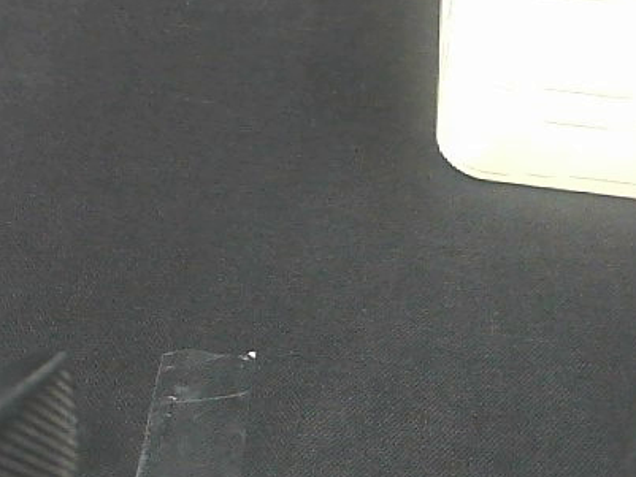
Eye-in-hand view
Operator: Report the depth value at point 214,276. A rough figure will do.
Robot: roughly 41 centimeters
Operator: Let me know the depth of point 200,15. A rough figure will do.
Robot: roughly 54 centimeters
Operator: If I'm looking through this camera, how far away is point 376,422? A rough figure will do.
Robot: roughly 37 centimeters
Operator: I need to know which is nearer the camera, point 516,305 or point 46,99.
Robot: point 516,305
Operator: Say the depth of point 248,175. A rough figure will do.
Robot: roughly 45 centimeters
